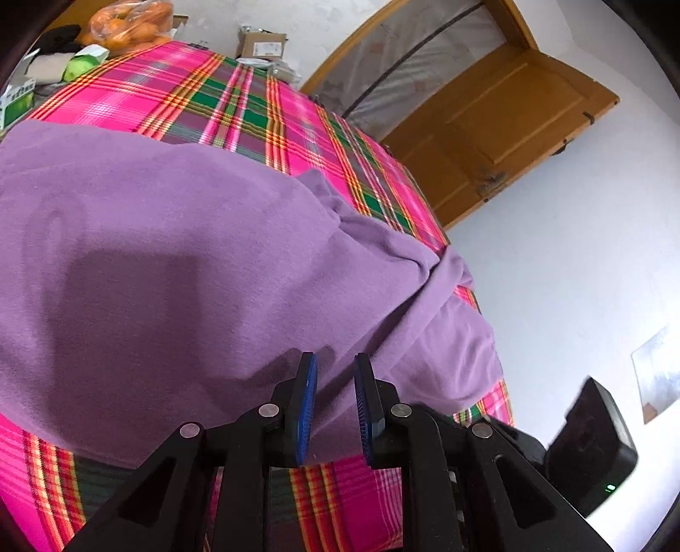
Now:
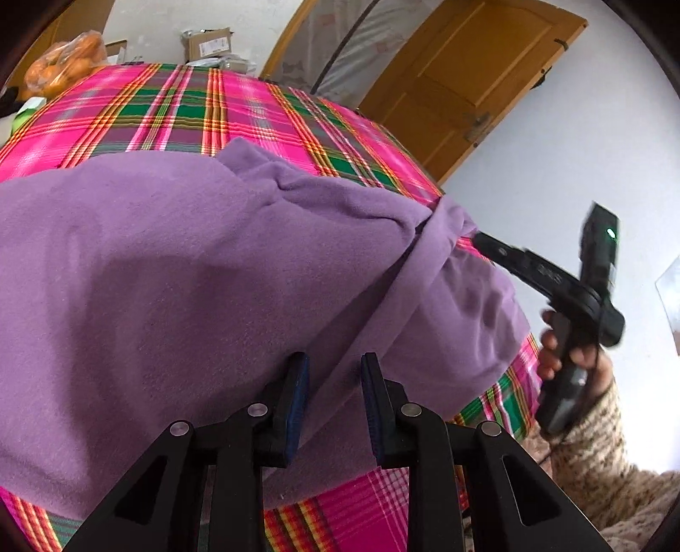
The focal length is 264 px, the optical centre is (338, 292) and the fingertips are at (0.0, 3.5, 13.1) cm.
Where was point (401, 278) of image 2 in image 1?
[412, 308]
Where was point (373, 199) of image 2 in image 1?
[404, 244]
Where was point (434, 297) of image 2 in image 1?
[431, 330]
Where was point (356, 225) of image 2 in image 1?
[391, 261]
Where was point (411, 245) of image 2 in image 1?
[423, 284]
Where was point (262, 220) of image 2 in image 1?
[329, 242]
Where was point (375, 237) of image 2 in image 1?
[402, 273]
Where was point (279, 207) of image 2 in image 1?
[338, 235]
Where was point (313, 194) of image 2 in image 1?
[362, 230]
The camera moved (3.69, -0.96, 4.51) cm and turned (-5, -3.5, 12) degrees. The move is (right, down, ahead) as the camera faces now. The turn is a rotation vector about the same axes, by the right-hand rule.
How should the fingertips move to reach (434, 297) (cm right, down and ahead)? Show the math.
Match in image 1: (431, 330)
Lens distortion: too large to triangulate
Depth by eye ≈ 22.6 cm
Right of the camera ≈ 8.6 cm
Down from the camera ≈ 0.4 cm
From the fingertips = (right, down, depth) - fingertips = (8.6, 0.4, 22.6) - (0.0, 3.5, 13.1) = (8.6, -3.1, 9.5) cm
Between the fingers? no
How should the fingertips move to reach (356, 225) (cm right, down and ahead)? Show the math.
Match in image 1: (391, 261)
Lens distortion: small
Without the rotation = (391, 261) rotated by (5, 3.5, -12) degrees = (399, 224)
Disparity in x = 399 - 356 = 43 px
Pixels from centre = 399 - 338 = 61 px
Depth = (focal length * move right - pixels from centre * move ahead) / disparity = (264 * 3.69 - 61 * 4.51) / 43 = (974.16 - 275.11) / 43 = 699.05 / 43 = 16.3 cm
Right of the camera = (x - centre x) * depth / focal length = (356 - 338) * 16.3 / 264 = 1.1 cm
Down from the camera = (y - centre y) * depth / focal length = (225 - 292) * 16.3 / 264 = -4.1 cm
From the fingertips = (right, down, depth) - fingertips = (1.1, -4.1, 16.3) - (0.0, 3.5, 13.1) = (1.1, -7.6, 3.2) cm
Between the fingers? no
